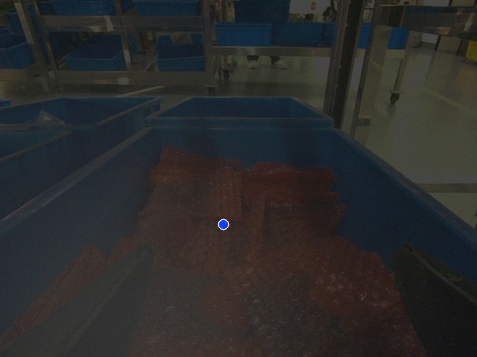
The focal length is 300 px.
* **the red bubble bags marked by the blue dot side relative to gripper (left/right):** left
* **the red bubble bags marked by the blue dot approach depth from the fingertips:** 23.1 cm
